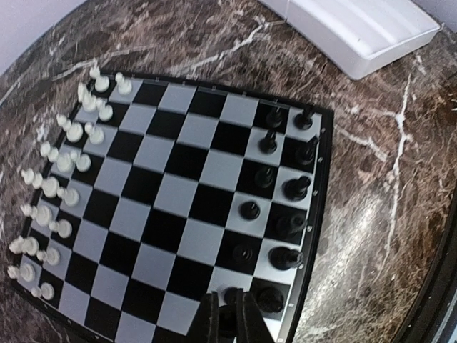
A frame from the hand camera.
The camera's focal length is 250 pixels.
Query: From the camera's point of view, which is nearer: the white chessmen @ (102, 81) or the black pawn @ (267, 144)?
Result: the black pawn
